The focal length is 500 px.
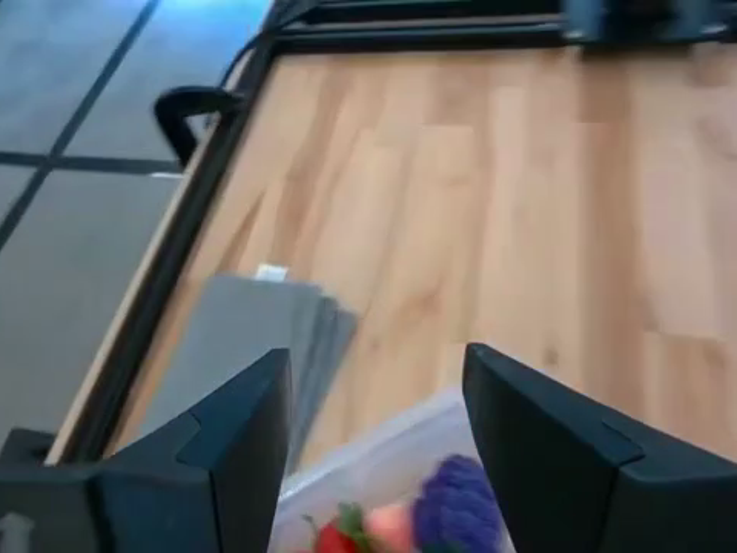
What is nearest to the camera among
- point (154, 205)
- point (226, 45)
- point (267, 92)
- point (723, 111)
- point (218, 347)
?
point (218, 347)

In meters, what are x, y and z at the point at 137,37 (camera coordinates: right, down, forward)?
(-1.173, -1.211, 2.430)

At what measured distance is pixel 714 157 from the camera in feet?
1.350

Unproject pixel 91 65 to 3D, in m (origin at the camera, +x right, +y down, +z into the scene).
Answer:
(-1.380, -1.051, 2.362)

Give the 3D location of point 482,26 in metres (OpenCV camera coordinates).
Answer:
(0.115, -0.254, 0.517)

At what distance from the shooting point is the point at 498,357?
0.326ft

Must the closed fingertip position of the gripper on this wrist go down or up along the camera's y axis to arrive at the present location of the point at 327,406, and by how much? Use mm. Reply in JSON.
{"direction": "down", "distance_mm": 71}

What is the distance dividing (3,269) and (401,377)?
1935 mm

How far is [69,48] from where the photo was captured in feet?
8.150

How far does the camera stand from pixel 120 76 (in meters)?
2.276

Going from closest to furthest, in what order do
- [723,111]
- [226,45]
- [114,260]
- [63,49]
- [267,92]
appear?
[723,111], [267,92], [114,260], [226,45], [63,49]

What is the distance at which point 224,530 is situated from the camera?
62 mm

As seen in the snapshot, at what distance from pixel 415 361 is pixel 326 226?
0.145 m

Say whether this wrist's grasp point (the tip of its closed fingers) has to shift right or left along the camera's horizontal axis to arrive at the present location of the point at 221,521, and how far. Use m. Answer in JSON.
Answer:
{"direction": "left", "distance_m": 0.020}

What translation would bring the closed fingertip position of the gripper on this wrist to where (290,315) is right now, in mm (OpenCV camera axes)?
(-60, 9, 259)

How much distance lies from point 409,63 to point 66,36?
111.95 inches

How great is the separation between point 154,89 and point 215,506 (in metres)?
2.479

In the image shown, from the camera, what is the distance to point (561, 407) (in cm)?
7.6

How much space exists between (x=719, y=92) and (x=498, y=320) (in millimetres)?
289

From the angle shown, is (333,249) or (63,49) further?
(63,49)

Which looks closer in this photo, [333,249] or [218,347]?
[218,347]

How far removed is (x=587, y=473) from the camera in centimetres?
6.4

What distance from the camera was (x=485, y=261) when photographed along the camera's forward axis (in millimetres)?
391

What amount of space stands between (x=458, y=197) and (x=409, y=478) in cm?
22.9

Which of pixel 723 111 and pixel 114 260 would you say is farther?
pixel 114 260

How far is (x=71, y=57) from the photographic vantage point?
7.964ft

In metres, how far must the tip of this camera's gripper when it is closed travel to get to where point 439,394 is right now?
0.245
